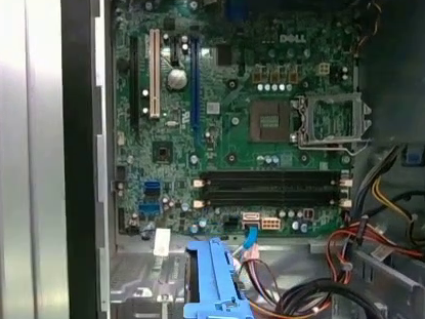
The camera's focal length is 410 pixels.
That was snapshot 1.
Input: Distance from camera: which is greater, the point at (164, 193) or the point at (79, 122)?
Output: the point at (164, 193)
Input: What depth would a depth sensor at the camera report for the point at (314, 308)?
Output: 39 centimetres
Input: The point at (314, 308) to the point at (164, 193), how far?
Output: 19 centimetres
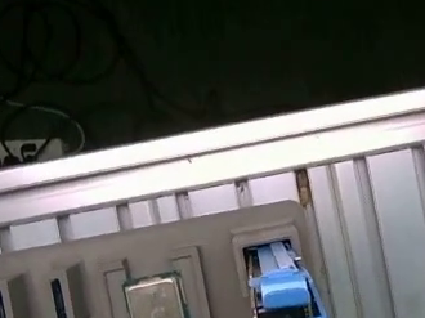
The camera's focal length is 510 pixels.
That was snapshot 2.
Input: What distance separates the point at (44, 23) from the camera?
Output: 122 centimetres
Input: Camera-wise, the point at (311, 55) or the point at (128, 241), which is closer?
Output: the point at (128, 241)
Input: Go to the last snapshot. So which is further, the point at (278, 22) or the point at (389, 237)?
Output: the point at (278, 22)
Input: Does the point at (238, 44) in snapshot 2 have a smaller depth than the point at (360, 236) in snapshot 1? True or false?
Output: false
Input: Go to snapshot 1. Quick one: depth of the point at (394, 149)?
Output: 42 centimetres
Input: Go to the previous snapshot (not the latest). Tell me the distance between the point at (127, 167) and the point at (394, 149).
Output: 27 centimetres
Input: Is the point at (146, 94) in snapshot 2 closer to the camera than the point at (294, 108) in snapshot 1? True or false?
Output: false
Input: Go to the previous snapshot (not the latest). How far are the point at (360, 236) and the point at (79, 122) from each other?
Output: 28 centimetres
